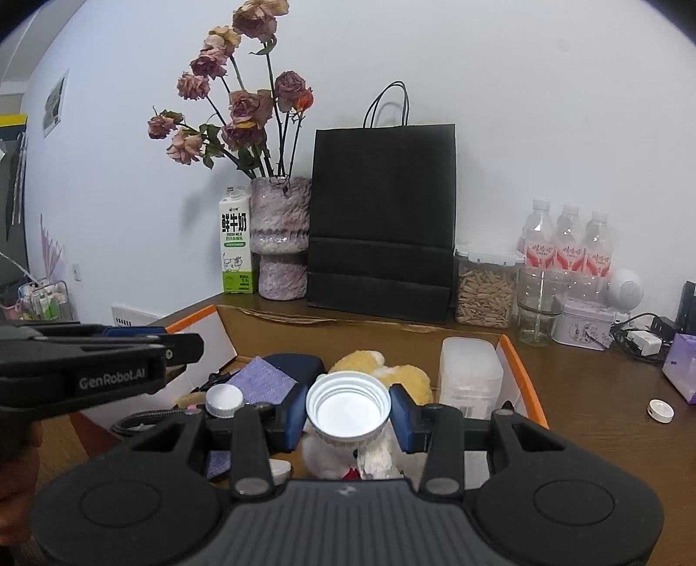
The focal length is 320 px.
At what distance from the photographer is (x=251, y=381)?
28.2cm

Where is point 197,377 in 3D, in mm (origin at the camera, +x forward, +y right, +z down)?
(318, -163, 68)

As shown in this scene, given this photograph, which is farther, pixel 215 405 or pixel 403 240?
pixel 403 240

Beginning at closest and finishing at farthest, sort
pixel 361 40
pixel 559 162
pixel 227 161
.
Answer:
pixel 559 162 < pixel 361 40 < pixel 227 161

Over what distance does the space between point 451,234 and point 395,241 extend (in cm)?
9.4

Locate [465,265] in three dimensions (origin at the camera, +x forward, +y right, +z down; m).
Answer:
(0.499, 0.189, -0.079)

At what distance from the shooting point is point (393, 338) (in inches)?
12.93

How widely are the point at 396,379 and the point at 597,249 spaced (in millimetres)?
500

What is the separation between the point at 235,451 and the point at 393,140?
0.531 metres

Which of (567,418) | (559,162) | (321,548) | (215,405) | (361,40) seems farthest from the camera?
(361,40)

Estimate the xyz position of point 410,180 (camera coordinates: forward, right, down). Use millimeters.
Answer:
(487, 100, -216)

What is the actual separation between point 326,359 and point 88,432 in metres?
0.253

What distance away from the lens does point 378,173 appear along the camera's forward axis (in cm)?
50.6

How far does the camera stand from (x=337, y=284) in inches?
23.01

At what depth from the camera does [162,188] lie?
82.6cm

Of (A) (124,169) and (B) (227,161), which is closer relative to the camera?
(B) (227,161)

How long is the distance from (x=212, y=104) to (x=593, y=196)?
0.915 metres

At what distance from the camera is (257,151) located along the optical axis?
53.7 centimetres

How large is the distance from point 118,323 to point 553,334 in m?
1.465

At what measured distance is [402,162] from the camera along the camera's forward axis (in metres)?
0.484

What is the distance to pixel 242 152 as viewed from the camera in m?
0.563

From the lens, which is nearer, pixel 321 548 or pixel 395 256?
pixel 321 548

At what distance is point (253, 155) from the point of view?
551mm
